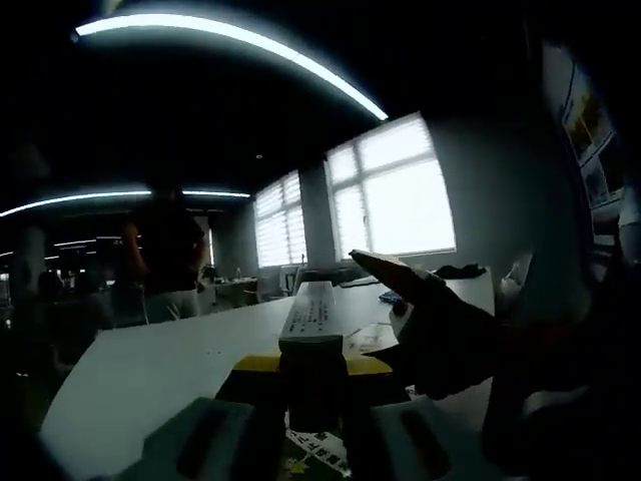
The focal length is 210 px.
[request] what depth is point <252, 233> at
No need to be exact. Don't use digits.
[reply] four hundred fifty-eight centimetres
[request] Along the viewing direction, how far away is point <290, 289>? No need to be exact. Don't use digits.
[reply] three hundred eight centimetres
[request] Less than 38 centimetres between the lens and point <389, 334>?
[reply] no
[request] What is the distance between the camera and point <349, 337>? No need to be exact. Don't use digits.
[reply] fifty-five centimetres
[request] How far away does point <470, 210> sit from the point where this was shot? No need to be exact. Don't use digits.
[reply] one hundred sixty-nine centimetres
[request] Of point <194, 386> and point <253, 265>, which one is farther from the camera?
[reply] point <253, 265>
